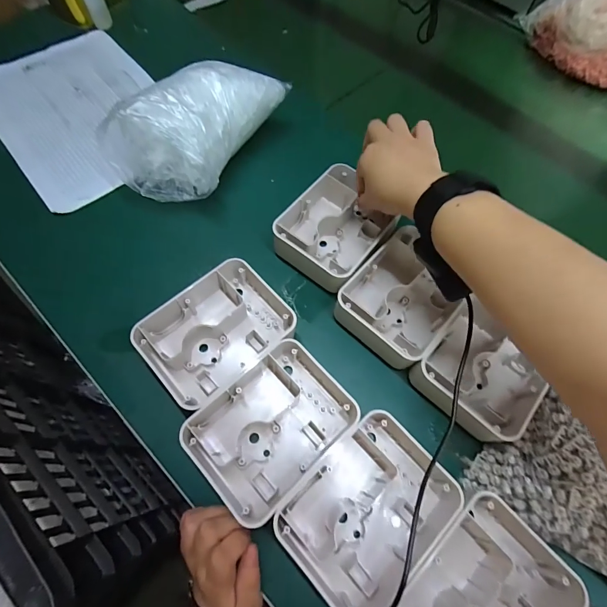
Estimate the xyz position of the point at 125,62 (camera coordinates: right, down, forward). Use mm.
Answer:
(-261, -354, 507)

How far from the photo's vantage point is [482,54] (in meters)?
0.659

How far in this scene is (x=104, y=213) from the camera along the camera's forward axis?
0.416 meters

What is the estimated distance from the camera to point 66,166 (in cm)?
43.2

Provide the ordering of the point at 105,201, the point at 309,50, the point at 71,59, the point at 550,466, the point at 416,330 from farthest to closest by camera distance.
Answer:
1. the point at 309,50
2. the point at 71,59
3. the point at 105,201
4. the point at 416,330
5. the point at 550,466

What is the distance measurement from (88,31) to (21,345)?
19.51 inches

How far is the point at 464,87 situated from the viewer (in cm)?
55.2

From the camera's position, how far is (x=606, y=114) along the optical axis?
1.902 ft

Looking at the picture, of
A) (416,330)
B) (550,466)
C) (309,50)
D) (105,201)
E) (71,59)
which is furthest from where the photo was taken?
(309,50)

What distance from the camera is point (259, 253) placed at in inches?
16.13

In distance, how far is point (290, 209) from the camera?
37.1cm

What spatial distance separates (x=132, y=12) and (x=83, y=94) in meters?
0.199

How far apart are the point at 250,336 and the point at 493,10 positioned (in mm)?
732

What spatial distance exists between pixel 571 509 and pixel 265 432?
0.811 ft

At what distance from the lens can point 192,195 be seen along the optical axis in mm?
380

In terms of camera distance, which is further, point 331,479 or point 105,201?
point 105,201

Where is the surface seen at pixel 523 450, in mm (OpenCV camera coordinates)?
(184, 123, 289)

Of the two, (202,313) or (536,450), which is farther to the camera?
(202,313)

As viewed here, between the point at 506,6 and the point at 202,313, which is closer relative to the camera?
the point at 202,313

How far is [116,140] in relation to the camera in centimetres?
36.3

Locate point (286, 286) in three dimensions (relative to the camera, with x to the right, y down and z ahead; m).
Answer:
(-0.018, -0.019, 0.381)

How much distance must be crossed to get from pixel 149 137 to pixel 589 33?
64.9cm

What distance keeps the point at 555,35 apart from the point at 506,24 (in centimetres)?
8.5
